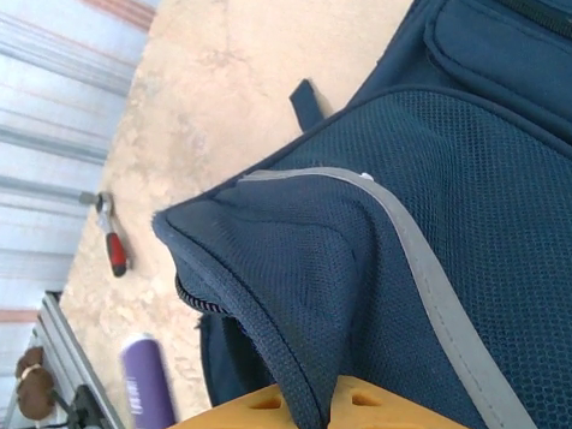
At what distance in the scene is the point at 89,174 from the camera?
770mm

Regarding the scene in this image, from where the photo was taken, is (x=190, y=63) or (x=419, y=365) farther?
(x=190, y=63)

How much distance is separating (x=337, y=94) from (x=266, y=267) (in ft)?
1.08

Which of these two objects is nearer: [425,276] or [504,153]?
[425,276]

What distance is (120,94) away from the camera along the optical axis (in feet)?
2.44

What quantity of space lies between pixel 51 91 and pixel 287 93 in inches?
16.02

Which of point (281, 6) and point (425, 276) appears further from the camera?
point (281, 6)

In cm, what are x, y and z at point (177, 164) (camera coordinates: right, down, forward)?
(-13.0, -6.0, 57.8)

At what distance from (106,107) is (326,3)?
0.43 m

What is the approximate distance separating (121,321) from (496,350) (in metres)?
0.57

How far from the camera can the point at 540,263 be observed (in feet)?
0.49

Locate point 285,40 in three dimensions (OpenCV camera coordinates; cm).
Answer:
(0.0, -17.0, 46.8)

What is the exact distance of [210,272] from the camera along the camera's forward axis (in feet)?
0.31

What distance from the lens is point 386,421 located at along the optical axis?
7.1cm

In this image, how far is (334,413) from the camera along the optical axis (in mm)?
74

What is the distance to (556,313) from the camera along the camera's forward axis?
137 millimetres

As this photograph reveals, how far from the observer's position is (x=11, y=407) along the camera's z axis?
849 millimetres

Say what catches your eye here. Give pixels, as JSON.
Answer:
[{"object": "purple marker", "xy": [144, 383]}]
